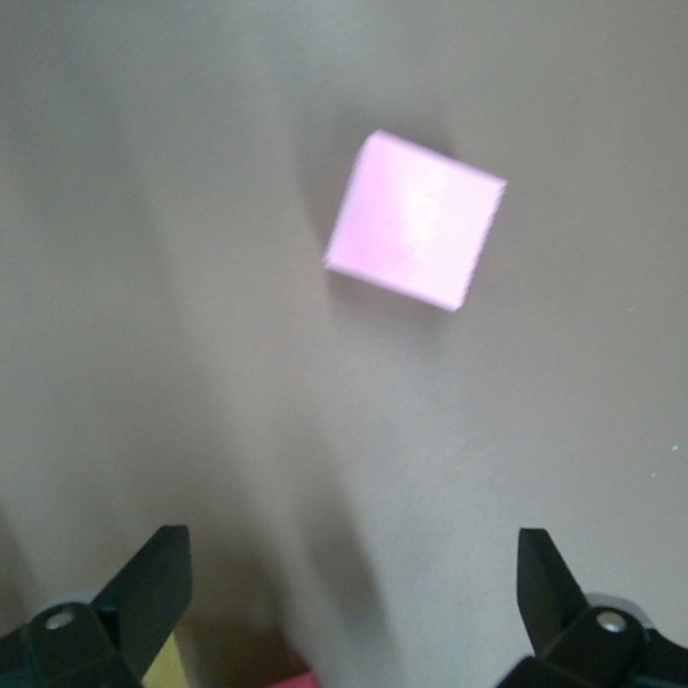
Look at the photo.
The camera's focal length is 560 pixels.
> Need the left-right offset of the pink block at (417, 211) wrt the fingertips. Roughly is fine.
It comes to 2 centimetres to the right.
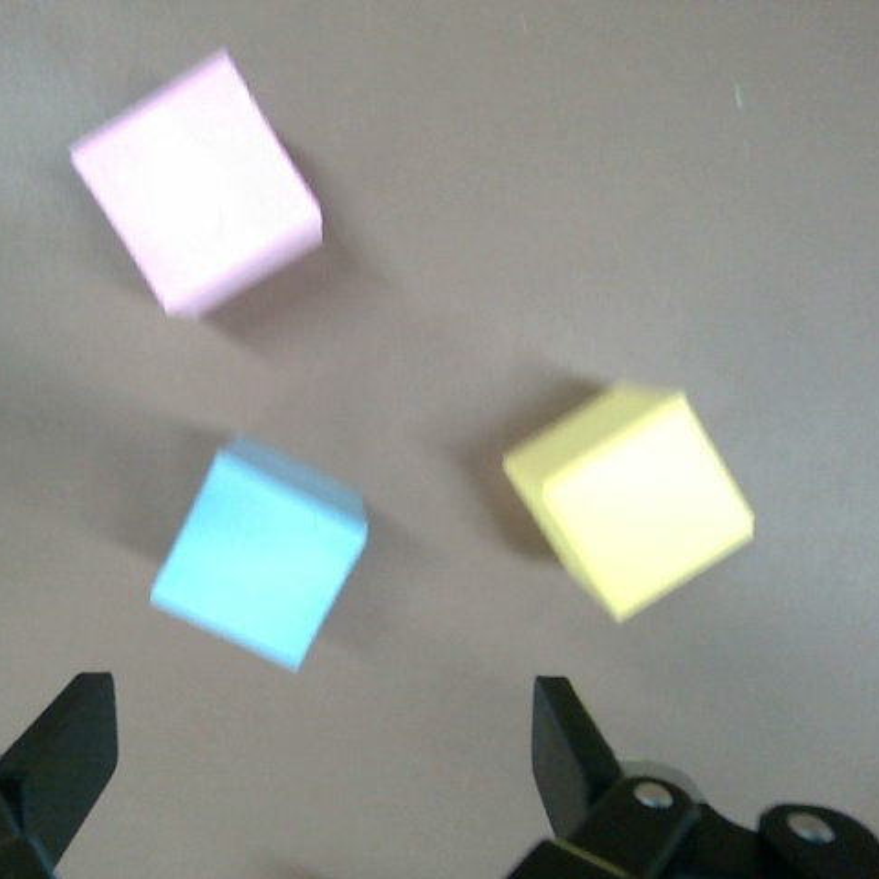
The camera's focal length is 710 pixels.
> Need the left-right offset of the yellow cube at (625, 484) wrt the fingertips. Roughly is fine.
It comes to 10 centimetres to the right.
